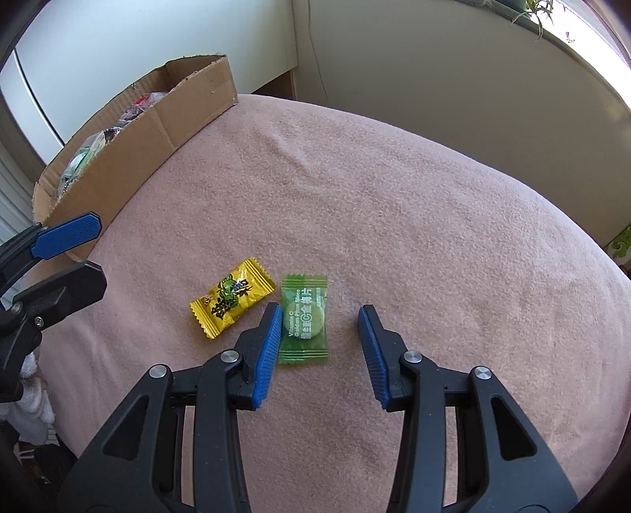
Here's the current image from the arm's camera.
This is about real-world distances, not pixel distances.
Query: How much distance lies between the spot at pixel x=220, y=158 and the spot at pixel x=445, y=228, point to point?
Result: Approximately 0.182m
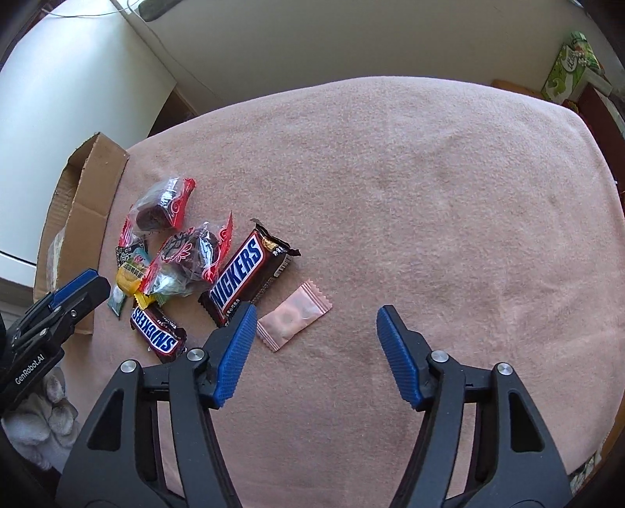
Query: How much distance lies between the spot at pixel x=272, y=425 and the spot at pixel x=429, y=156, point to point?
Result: Approximately 0.211m
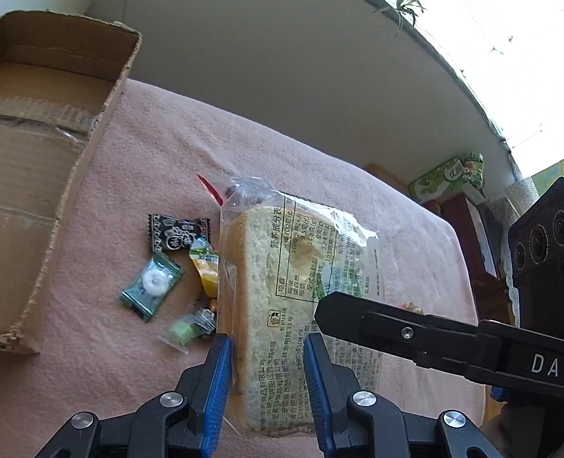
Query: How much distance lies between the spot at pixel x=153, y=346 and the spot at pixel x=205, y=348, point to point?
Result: Approximately 0.036m
